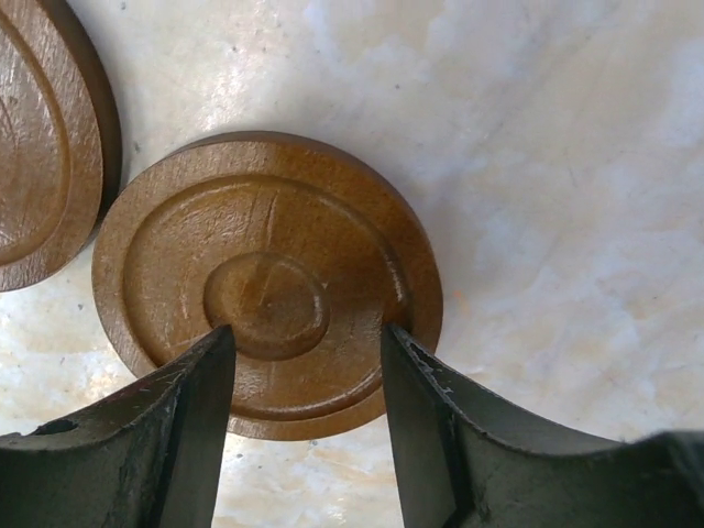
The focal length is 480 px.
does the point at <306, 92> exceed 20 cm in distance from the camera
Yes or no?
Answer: no
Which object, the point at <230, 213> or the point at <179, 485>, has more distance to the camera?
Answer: the point at <230, 213>
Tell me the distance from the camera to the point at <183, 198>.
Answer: 13.2 cm
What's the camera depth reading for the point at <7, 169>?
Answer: 12.9 cm
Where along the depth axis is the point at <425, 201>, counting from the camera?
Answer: 13.9 cm
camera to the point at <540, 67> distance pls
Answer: 12.2 cm
